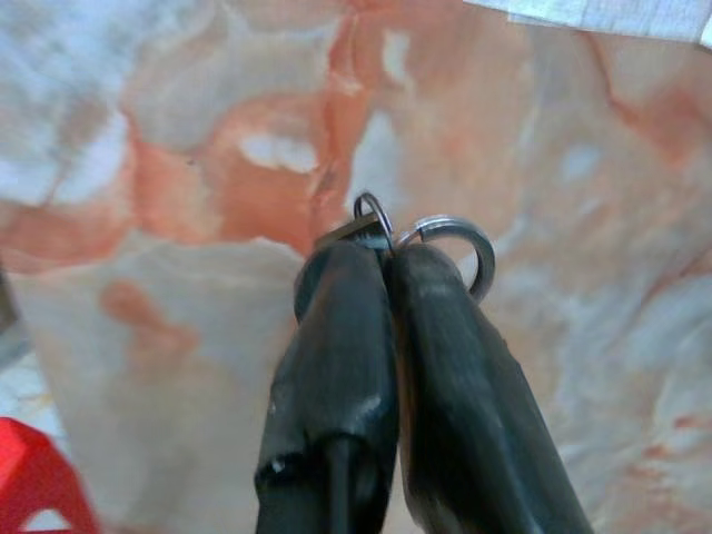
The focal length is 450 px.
Prompt: Measured from the camera, is the spot at [633, 97] farther than the spot at [693, 483]? Write 1 for yes and 0 for no.
Response: 0

Prompt: Quick one: depth of the spot at [268, 324] (cm)? Just the number.
Response: 17.1

Prompt: Estimate how far from the lens the spot at [289, 59] is. [cm] Just the number.
Response: 13.6

Prompt: Tell me the distance from the camera to the spot at [35, 219]. [cm] Just the number.
Response: 14.6

Prompt: From this vantage point, how far off is the spot at [201, 236] (cm)? Just the number.
Response: 15.2

